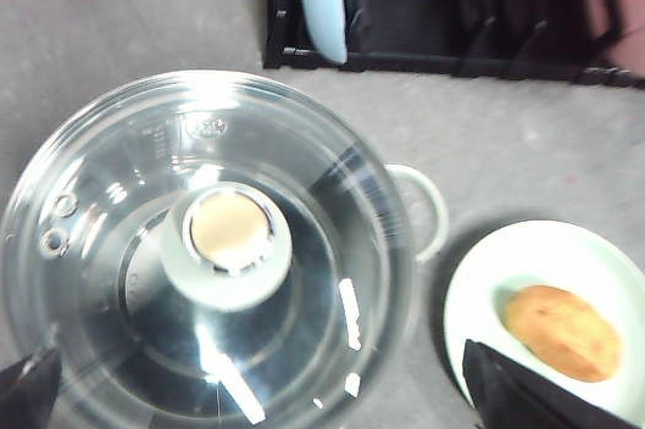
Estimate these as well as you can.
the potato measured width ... 2in
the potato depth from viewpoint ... 17in
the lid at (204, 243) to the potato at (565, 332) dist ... 13in
